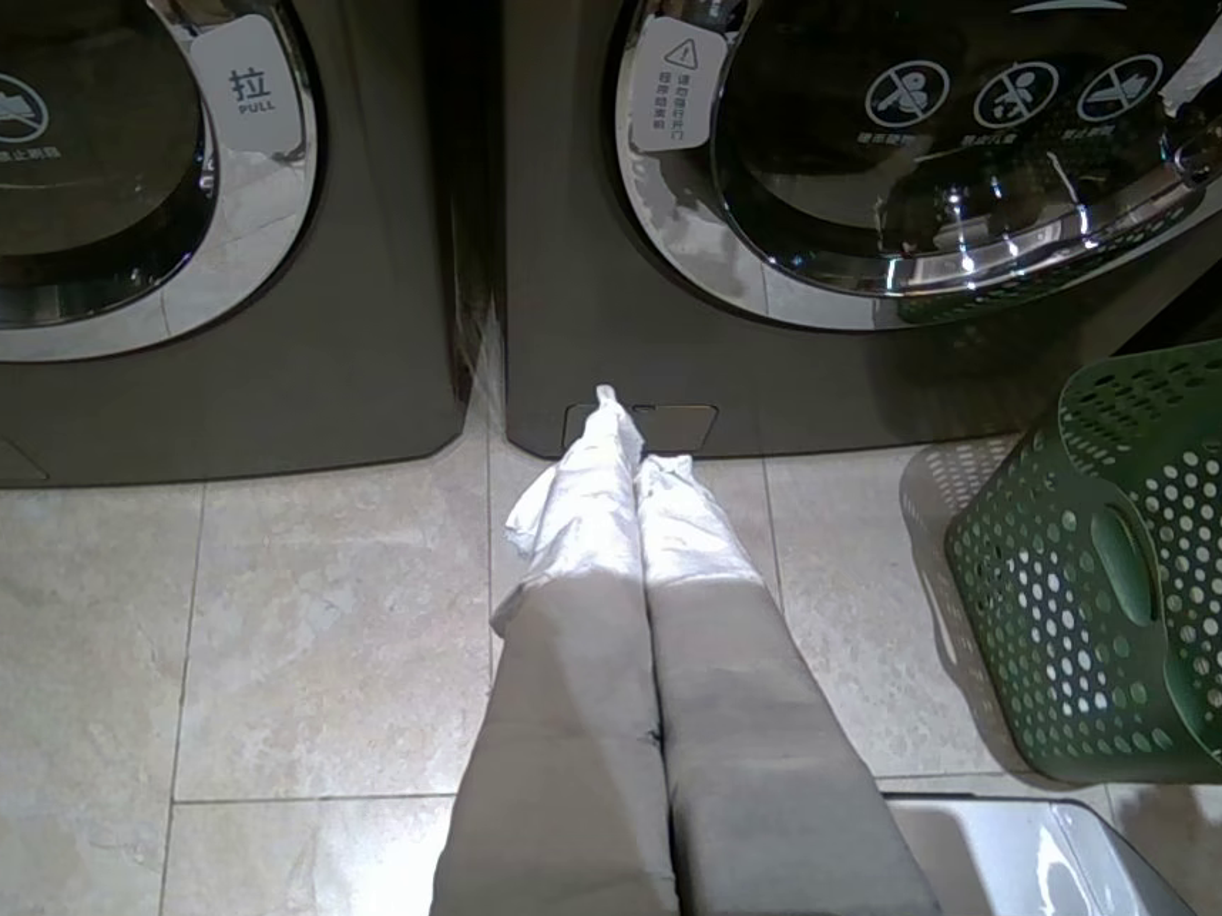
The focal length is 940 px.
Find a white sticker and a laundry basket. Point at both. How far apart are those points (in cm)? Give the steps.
White sticker: pixel (681, 51), depth ≈ 57.4 cm
Laundry basket: pixel (1212, 624), depth ≈ 99.9 cm
Offset in the image plane ≈ 75.6 cm
Depth offset = 99.9 − 57.4 = 42.5 cm
Distance = √(offset in the image plane² + depth offset²) = √(75.6² + 42.5²) = 86.7 cm
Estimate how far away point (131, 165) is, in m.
0.648
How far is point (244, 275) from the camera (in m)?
0.744
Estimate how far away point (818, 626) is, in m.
1.077
